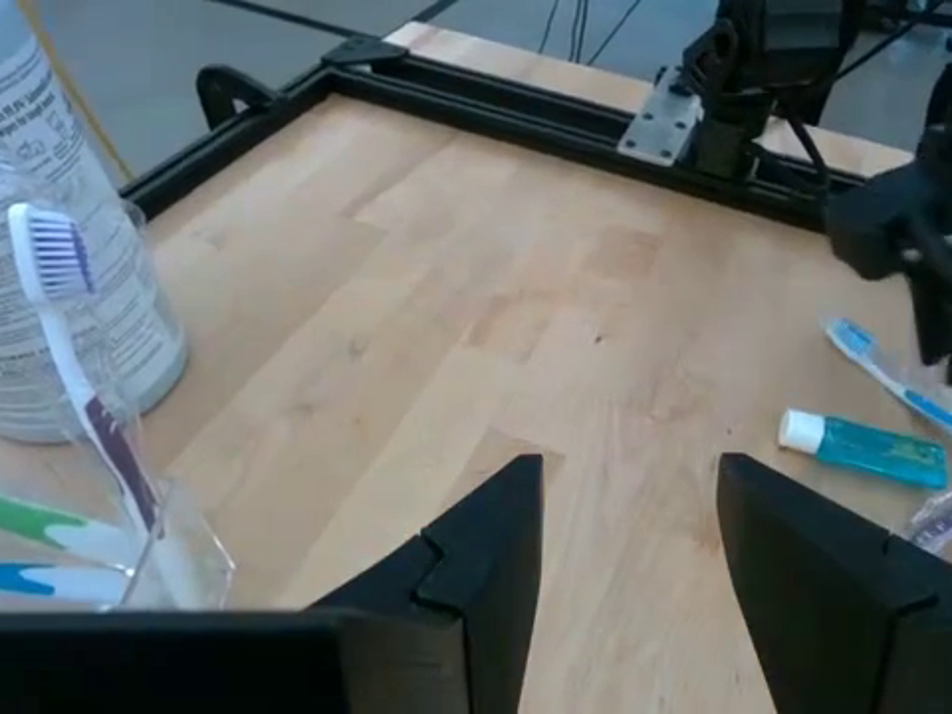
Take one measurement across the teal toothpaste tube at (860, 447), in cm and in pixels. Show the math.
Physical span ≈ 9.4 cm
Endpoints: (779, 427), (947, 469)
Span in pixels = sqrt((947 - 779)^2 + (469 - 427)^2) = 173 px
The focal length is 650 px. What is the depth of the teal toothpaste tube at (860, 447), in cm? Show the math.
Depth = focal length * physical span / span in pixels = 650 * 9.4 / 173 = 35.3 cm
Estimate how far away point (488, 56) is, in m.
0.671
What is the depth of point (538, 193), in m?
0.523
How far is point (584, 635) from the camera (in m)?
0.296
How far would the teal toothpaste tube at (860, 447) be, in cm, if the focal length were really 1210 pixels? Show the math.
Depth = focal length * physical span / span in pixels = 1210 * 9.4 / 173 = 65.7 cm
